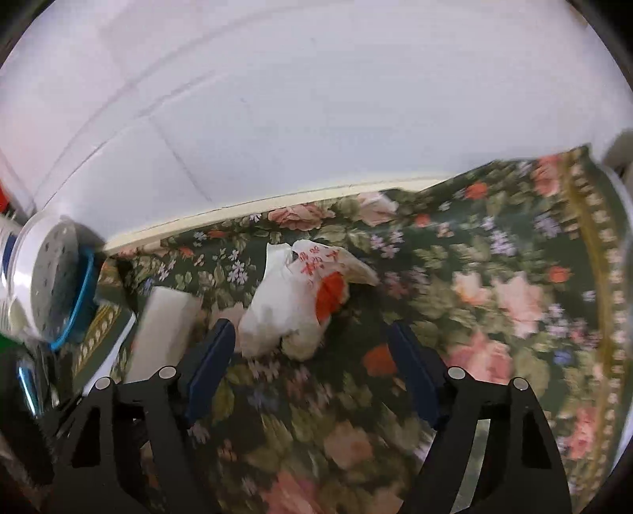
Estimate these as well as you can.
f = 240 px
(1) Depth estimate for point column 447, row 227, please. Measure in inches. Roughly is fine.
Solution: Looks like 8 inches.
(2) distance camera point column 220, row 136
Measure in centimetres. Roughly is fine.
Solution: Roughly 20 centimetres.
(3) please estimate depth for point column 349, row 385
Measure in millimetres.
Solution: I'd estimate 150 millimetres.
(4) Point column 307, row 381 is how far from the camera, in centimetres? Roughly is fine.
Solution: Its depth is about 16 centimetres.
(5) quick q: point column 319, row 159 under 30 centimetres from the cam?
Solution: Yes
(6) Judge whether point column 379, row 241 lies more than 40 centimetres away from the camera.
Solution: No
